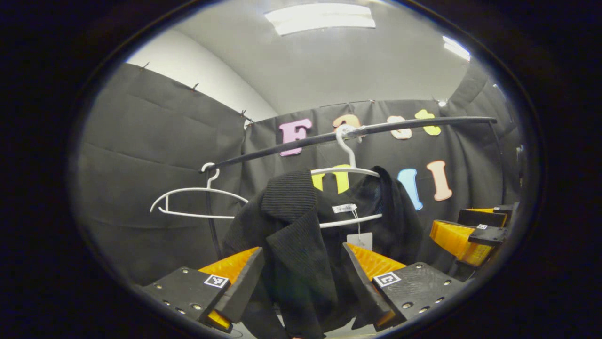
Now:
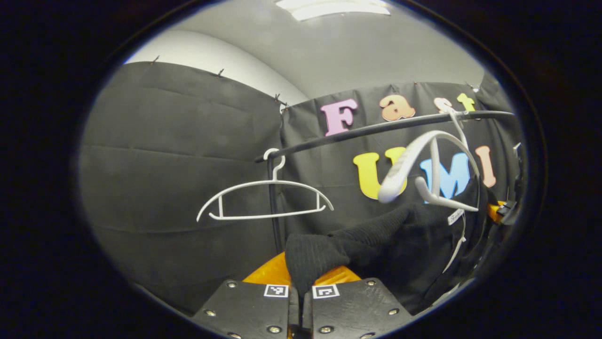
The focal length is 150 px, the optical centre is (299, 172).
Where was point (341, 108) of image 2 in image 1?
[297, 127]
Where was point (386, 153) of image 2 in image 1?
[332, 170]
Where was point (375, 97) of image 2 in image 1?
[330, 116]
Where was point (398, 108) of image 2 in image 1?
[349, 127]
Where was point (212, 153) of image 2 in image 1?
[178, 163]
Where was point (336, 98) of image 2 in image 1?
[295, 117]
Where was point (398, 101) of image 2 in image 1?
[350, 121]
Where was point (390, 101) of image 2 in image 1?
[343, 121]
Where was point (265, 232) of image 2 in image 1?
[220, 237]
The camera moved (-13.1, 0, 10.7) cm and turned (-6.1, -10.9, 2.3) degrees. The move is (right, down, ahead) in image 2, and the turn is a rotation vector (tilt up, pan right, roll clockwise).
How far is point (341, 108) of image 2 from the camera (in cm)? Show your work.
In image 1: (297, 127)
Lens distortion: too large to triangulate
Estimated depth ≈ 103.5 cm
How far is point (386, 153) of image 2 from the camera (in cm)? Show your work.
In image 1: (332, 170)
Lens distortion: too large to triangulate
Estimated depth ≈ 79.3 cm
